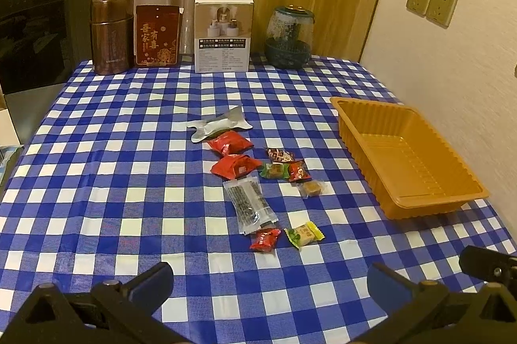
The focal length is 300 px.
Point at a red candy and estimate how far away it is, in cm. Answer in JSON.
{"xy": [231, 166], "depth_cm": 41.6}
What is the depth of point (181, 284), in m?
0.301
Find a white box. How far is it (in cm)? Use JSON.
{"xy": [222, 16], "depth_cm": 57.2}
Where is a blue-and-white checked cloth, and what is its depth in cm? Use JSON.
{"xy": [111, 191], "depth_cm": 37.2}
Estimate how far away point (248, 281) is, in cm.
31.8
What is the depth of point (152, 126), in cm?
49.1
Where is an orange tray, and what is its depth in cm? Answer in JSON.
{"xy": [414, 173], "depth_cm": 50.2}
